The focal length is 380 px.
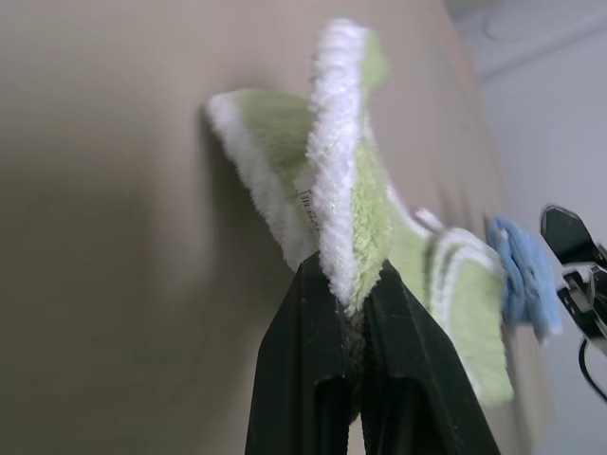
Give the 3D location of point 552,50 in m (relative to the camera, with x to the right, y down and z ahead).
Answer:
(0.628, -0.452, 0.934)

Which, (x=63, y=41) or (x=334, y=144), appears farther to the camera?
(x=63, y=41)

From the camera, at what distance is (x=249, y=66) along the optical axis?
0.529 feet

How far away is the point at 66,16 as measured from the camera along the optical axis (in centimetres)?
9.9

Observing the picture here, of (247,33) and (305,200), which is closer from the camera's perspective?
(305,200)

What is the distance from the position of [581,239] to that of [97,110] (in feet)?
1.131

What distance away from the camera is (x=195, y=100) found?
0.129 metres

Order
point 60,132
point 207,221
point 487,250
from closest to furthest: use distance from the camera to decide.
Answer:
point 60,132 → point 207,221 → point 487,250

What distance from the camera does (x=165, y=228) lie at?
107 mm

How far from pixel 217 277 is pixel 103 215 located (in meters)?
0.038

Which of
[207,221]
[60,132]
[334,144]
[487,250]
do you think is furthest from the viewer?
[487,250]

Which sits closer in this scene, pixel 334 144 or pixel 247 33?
pixel 334 144

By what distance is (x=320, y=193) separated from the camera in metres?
0.070

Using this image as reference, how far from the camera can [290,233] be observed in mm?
113

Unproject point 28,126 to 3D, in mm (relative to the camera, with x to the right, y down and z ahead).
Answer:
(-64, -24, 85)

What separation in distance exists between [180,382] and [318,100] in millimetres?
78

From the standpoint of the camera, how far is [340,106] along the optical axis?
0.073 meters

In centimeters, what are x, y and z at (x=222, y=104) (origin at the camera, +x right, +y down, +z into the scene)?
(-2.8, -4.3, 12.8)

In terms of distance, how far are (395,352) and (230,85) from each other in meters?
0.123

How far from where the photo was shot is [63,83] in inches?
3.70

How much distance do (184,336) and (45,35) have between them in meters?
0.085

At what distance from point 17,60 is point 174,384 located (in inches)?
3.43

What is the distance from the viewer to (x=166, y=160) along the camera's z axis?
0.372 feet
